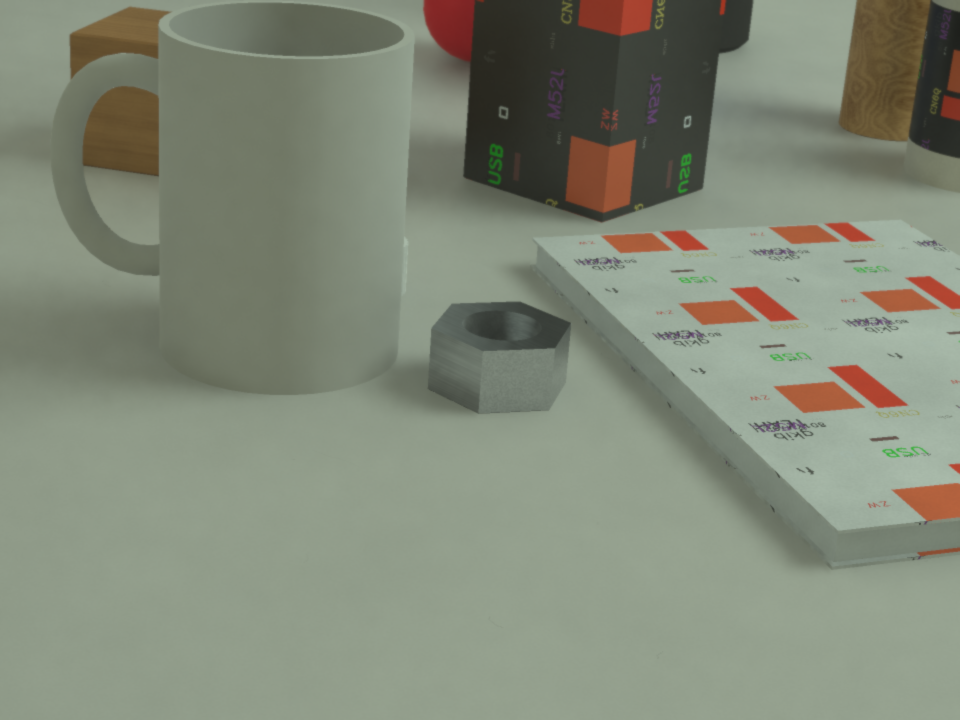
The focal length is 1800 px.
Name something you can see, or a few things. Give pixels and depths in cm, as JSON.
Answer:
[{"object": "nut", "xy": [499, 364], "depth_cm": 53.4}]

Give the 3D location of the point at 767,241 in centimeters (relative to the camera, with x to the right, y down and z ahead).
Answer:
(10.7, -4.4, 66.9)

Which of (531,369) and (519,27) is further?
(519,27)

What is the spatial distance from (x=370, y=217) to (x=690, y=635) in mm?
170

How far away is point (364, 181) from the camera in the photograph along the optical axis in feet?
1.727

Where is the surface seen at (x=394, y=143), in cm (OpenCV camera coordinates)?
(-2.5, -6.4, 53.3)

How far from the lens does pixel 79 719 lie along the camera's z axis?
383 mm

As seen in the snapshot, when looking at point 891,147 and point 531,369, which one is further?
point 891,147

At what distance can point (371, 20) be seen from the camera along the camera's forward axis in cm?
56.1

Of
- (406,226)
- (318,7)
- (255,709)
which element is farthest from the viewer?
(406,226)

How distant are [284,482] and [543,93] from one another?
0.276 meters

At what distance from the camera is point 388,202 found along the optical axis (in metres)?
0.538

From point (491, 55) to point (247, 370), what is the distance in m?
0.238

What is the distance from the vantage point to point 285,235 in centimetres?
52.2

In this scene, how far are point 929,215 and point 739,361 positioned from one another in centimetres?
22.6

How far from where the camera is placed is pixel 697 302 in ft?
1.986

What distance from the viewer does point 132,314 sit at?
593mm

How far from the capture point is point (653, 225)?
0.714 metres
